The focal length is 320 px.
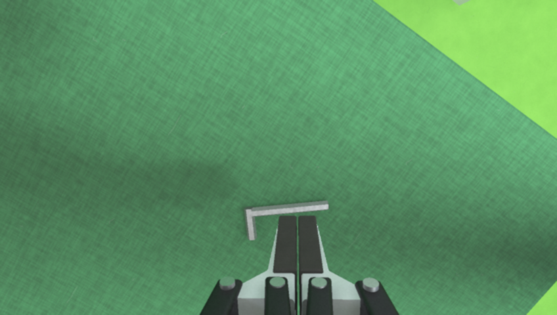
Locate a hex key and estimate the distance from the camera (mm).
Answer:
[278,210], 227 mm

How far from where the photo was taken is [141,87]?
0.215 meters

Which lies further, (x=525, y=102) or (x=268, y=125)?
(x=525, y=102)

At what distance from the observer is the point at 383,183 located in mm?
231

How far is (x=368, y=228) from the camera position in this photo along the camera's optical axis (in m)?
0.237

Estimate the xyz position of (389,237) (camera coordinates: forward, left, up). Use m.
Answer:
(0.239, -0.082, -0.059)

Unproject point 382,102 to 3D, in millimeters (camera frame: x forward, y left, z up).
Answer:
(220, -71, 38)

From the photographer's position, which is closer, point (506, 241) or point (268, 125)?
point (268, 125)

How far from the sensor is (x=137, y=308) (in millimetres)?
247

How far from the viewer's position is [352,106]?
0.220 metres

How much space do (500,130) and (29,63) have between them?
321 mm

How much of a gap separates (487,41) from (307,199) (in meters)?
0.858

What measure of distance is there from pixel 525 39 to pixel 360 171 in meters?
0.893

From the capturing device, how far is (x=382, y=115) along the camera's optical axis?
221 millimetres

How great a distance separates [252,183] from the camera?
9.02 inches

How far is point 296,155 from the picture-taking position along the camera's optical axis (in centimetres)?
22.6

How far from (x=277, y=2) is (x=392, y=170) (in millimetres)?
138

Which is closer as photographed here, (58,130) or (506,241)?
(58,130)
